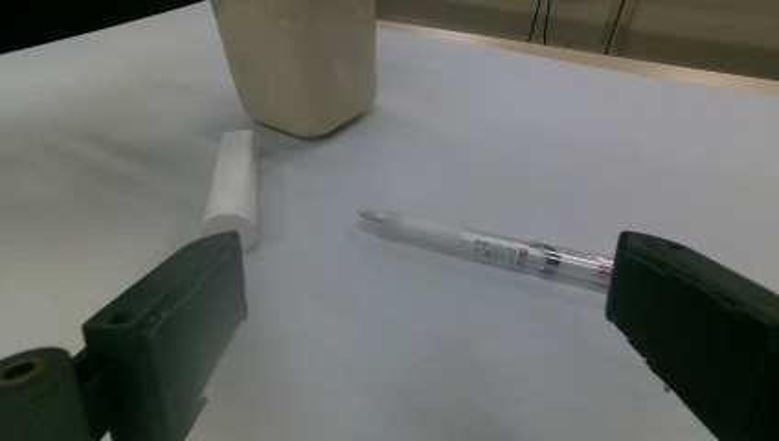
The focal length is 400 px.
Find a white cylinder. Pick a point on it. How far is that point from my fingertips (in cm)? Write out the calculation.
Where the fingertips would meet: pixel (420, 243), depth ≈ 11.2 cm
White cylinder: pixel (230, 206), depth ≈ 18.0 cm
Ahead = object depth − fingertip depth = 18.0 − 11.2 = 6.8 cm
Right of the fingertips ≈ -8.0 cm
Down from the fingertips ≈ -1.2 cm
Total distance = √(ahead² + right² + down²) = √(6.8² + (-8.0)² + (-1.2)²) = 10.6 cm
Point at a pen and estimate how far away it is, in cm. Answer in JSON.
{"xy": [509, 252], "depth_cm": 17.7}
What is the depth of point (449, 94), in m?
0.318
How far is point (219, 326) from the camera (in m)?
0.079
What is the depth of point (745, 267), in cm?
17.6
